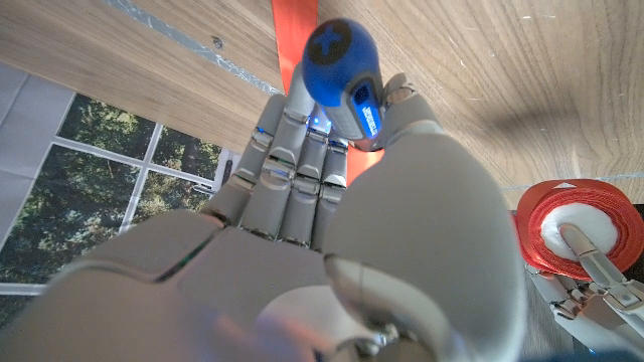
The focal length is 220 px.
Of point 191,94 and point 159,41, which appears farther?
point 191,94

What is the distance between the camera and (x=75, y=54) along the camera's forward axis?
282 mm

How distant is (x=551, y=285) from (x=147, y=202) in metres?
0.616

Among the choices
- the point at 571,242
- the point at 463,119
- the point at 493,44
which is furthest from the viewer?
the point at 463,119

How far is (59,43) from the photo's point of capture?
0.269 meters

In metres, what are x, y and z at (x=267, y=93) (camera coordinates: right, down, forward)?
(-0.080, -0.121, 0.305)

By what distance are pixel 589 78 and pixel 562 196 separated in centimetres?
11.1

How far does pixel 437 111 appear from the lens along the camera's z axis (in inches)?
11.72

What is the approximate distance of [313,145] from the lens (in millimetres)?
126

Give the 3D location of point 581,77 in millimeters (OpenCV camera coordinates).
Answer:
(256, -103, 224)

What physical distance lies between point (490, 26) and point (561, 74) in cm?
10.5

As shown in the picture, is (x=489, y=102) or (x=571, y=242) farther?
(x=489, y=102)

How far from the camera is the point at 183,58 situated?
0.873 feet

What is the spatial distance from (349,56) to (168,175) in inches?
18.44

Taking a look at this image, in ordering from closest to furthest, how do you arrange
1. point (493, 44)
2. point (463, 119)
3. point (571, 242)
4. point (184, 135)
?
point (493, 44) → point (571, 242) → point (463, 119) → point (184, 135)

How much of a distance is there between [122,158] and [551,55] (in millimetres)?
601

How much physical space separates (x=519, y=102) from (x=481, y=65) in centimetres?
8.5

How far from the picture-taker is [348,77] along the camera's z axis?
0.085 meters

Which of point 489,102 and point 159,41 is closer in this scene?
point 159,41

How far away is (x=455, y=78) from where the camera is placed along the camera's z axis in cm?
24.5

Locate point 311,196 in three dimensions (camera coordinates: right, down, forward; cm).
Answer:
(-0.8, 0.4, 11.8)

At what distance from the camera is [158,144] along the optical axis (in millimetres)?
431

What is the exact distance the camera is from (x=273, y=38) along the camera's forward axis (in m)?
0.226
